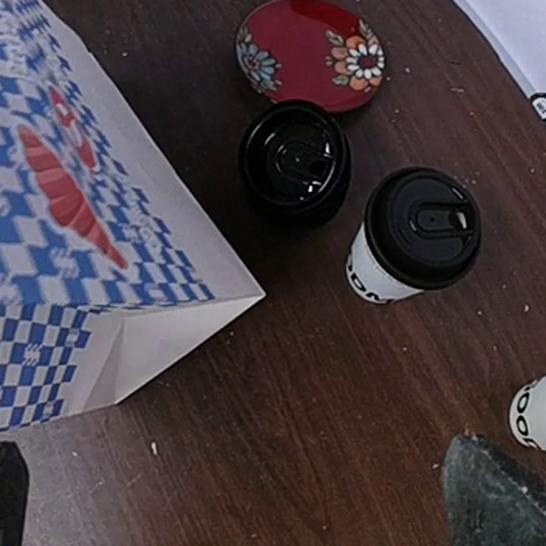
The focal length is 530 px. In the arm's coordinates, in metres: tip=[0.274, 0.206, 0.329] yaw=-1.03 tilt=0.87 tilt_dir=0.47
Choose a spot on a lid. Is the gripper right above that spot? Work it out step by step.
Lid: at (421, 217)
Where the gripper would land: (203, 445)
Gap right in the image ~ 0.145 m
Gap up in the image ~ 0.142 m
Image right, in the arm's axes = (cos(yaw), sin(yaw)) = (cos(-1.03), sin(-1.03)) = (0.515, -0.857)
Image up, in the arm's axes = (-sin(yaw), cos(yaw)) = (0.857, 0.515)
Move = gap right * image right + gap up * image up = 0.145 * (0.515, -0.857) + 0.142 * (0.857, 0.515) = (0.196, -0.051) m
New position = tip + move = (0.274, 0.206) + (0.196, -0.051) = (0.470, 0.155) m
Length of the move = sqrt(0.196**2 + (-0.051)**2) = 0.203 m
Lined up (within 0.02 m)? 0.203 >= 0.02, so no
